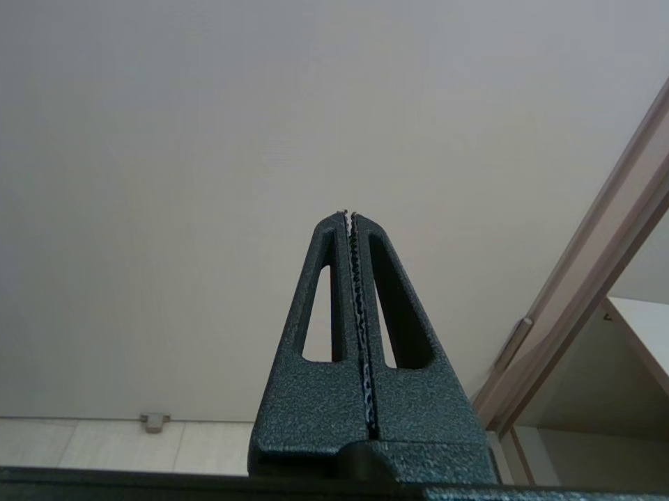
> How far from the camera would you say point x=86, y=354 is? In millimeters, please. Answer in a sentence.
The camera sees point x=86, y=354 at a depth of 669 mm.
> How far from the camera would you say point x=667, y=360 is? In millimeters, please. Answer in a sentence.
The camera sees point x=667, y=360 at a depth of 586 mm.
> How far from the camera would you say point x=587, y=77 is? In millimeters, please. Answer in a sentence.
The camera sees point x=587, y=77 at a depth of 494 mm.
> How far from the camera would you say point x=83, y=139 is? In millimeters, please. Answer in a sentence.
The camera sees point x=83, y=139 at a depth of 468 mm.
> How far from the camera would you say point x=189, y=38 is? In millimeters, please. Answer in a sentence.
The camera sees point x=189, y=38 at a depth of 423 mm.
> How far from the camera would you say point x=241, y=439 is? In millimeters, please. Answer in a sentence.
The camera sees point x=241, y=439 at a depth of 806 mm.
